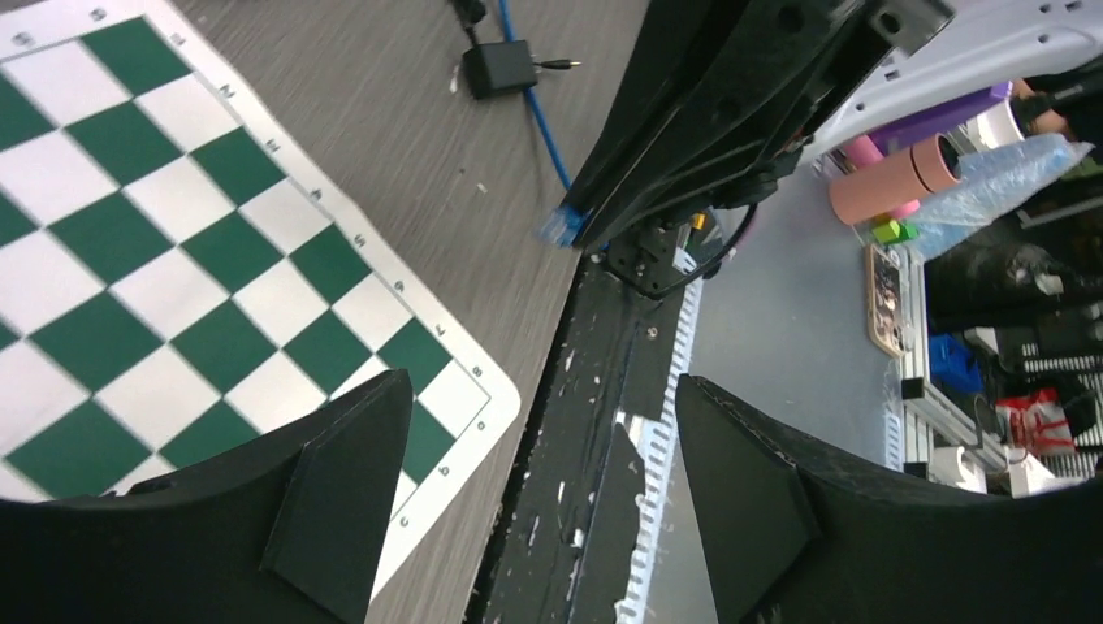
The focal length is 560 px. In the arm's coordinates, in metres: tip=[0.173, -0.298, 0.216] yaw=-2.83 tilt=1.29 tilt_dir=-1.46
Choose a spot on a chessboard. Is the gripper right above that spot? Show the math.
Chessboard: at (212, 298)
Going straight down, the gripper lands at: (335, 455)
Offset right in the picture ≈ -0.073 m
Offset up in the picture ≈ 0.075 m
Picture right, in the arm's axes = (cos(yaw), sin(yaw)) = (cos(-2.83), sin(-2.83)) = (-0.952, -0.307)
Picture up, in the arm's axes = (-sin(yaw), cos(yaw)) = (0.307, -0.952)
Move = offset right × picture right + offset up × picture up = -0.073 × (-0.952, -0.307) + 0.075 × (0.307, -0.952) = (0.093, -0.049) m
Target = tip + move = (0.173, -0.298) + (0.093, -0.049) = (0.266, -0.347) m
Distance to move = √(0.093² + (-0.049)²) = 0.105 m
Lined up (within 0.02 m)? 0.105 ≥ 0.02, so no
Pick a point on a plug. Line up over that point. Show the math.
Plug: at (500, 70)
Going straight down, the gripper lands at: (335, 455)
Offset right in the picture ≈ 0.078 m
Offset up in the picture ≈ 0.287 m
Picture right, in the arm's axes = (cos(yaw), sin(yaw)) = (cos(-2.83), sin(-2.83)) = (-0.952, -0.307)
Picture up, in the arm's axes = (-sin(yaw), cos(yaw)) = (0.307, -0.952)
Move = offset right × picture right + offset up × picture up = 0.078 × (-0.952, -0.307) + 0.287 × (0.307, -0.952) = (0.014, -0.297) m
Target = tip + move = (0.173, -0.298) + (0.014, -0.297) = (0.187, -0.595) m
Distance to move = √(0.014² + (-0.297)²) = 0.297 m
Already lined up (within 0.02 m)? 0.297 ≥ 0.02, so no
